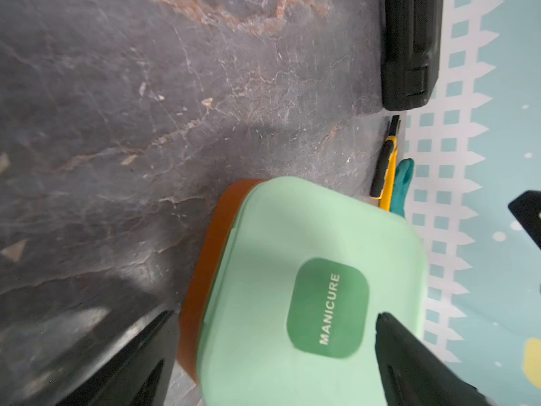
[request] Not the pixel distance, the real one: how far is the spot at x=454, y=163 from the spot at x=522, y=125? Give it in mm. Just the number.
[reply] 129
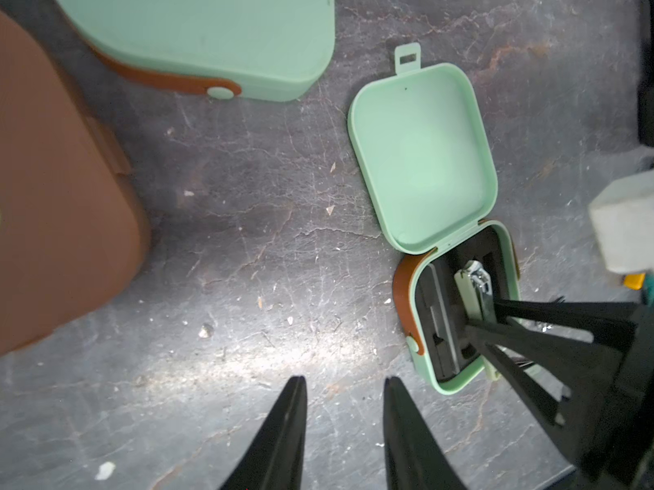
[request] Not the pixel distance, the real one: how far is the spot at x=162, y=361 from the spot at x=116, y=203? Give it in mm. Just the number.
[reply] 79
